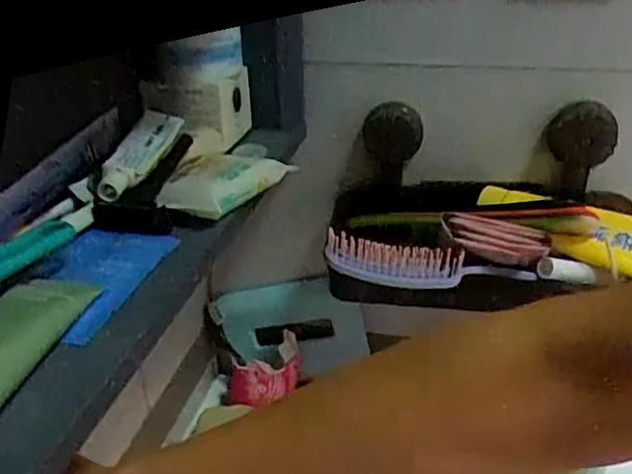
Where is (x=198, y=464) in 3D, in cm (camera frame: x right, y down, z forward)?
(-5.8, 11.3, 29.4)

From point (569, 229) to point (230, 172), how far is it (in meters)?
0.271

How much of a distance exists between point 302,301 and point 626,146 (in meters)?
0.366

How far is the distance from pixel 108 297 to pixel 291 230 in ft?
1.006

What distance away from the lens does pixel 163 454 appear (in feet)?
0.984

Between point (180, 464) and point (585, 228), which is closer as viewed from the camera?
point (180, 464)

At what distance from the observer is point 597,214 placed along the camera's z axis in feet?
1.548

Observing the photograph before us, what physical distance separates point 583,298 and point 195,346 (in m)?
0.506

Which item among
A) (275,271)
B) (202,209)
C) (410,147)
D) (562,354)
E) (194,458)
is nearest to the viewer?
(562,354)

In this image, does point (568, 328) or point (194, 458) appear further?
point (194, 458)

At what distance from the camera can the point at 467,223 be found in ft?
1.571

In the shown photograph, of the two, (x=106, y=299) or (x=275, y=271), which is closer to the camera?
(x=106, y=299)

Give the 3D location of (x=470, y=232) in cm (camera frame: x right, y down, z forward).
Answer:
(12.4, -0.3, 47.5)

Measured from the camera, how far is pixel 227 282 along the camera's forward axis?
64.5cm

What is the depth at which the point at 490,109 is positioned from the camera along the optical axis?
1.726 ft

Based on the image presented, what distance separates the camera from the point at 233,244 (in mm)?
614

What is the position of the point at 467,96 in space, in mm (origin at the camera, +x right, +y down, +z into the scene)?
(128, -119, 499)

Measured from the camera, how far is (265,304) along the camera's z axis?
25.86 inches

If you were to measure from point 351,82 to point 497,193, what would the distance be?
0.524 feet

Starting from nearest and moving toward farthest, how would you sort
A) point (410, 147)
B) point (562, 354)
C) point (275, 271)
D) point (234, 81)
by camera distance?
point (562, 354)
point (234, 81)
point (410, 147)
point (275, 271)

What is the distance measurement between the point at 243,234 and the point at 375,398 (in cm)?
35.1

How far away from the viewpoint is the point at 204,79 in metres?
0.440

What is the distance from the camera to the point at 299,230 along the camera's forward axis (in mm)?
587
